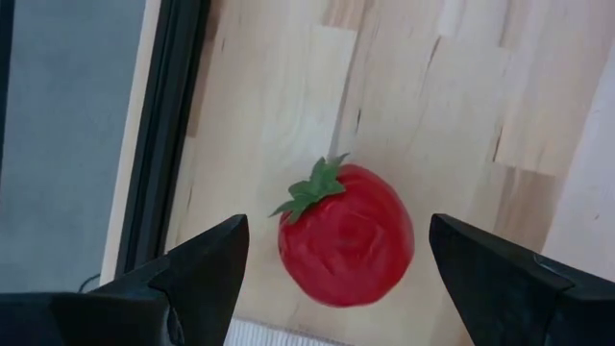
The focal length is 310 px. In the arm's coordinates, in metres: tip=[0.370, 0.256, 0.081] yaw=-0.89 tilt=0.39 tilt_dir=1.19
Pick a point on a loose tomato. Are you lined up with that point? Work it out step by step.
Loose tomato: pixel (346, 235)
Where the gripper would land: (344, 221)
Gap right in the image: about 0.001 m
Gap up in the image: about -0.007 m
Image right, in the arm's axes = (cos(yaw), sin(yaw)) = (cos(-0.89), sin(-0.89)) = (0.629, -0.777)
Image up, in the arm's axes = (-sin(yaw), cos(yaw)) = (0.777, 0.629)
Move = gap right * image right + gap up * image up = 0.001 * (0.629, -0.777) + (-0.007) * (0.777, 0.629) = (-0.005, -0.005) m
New position = tip + move = (0.370, 0.256) + (-0.005, -0.005) = (0.365, 0.251) m
Distance to move = sqrt((-0.005)^2 + (-0.005)^2) = 0.007 m
Lined up (within 0.02 m)? 0.007 < 0.02, so yes
